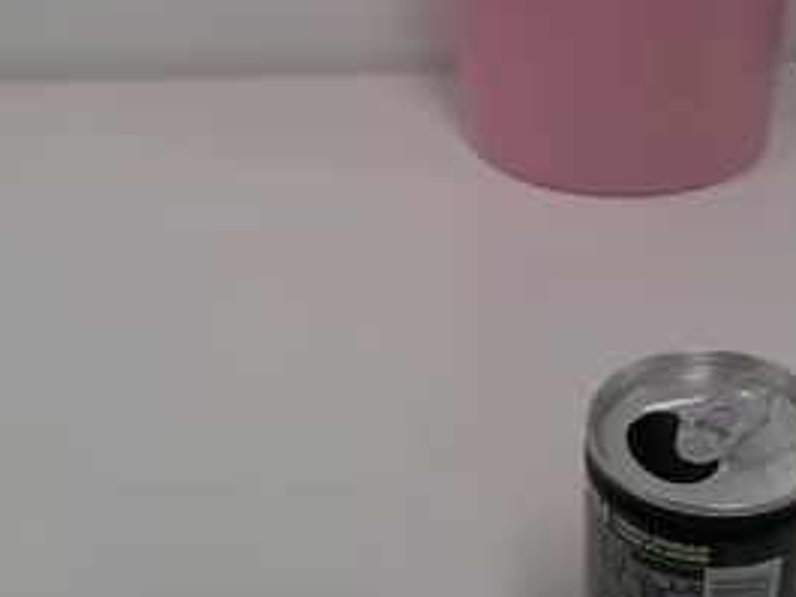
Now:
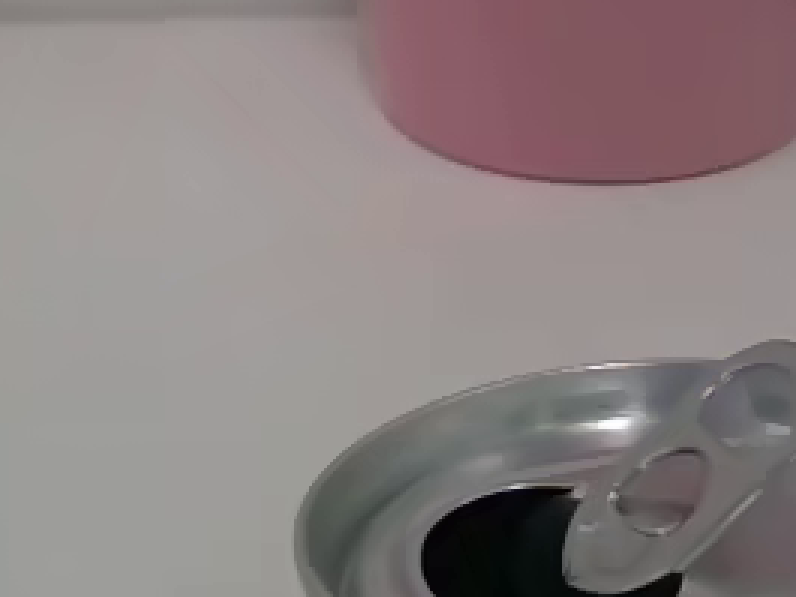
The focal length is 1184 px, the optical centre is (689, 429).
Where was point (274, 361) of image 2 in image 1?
[428, 310]
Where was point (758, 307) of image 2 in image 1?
[733, 277]
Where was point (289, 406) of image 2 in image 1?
[444, 336]
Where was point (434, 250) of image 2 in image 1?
[518, 240]
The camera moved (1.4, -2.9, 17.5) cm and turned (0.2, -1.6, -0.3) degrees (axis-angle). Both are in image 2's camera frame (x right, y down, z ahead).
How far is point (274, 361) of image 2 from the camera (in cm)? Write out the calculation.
In image 1: (428, 310)
Lens distortion: small
With the camera's turn undone = (428, 310) rotated by (-0.2, 1.6, 0.3) degrees = (463, 314)
Disparity in x = 463 − 274 = 189 px
Pixels from centre = 463 − 689 = -226 px
Depth = (focal length × move right − pixels from centre × move ahead) / disparity = (1184 × 1.4 − (-226) × 17.5) / 189 = (1657.6 − (-3955)) / 189 = 5612.6 / 189 = 29.7 cm
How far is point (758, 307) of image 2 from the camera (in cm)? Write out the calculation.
In image 1: (733, 277)
Lens distortion: small
With the camera's turn undone = (733, 277) rotated by (-0.2, 1.6, 0.3) degrees = (767, 281)
Disparity in y = 281 − 307 = -26 px
Pixels from centre = 281 − 429 = -148 px
Depth = (focal length × move down − pixels from centre × move ahead) / disparity = (1184 × (-2.9) − (-148) × 17.5) / (-26) = (-3433.6 − (-2590)) / (-26) = -843.6 / (-26) = 32.4 cm
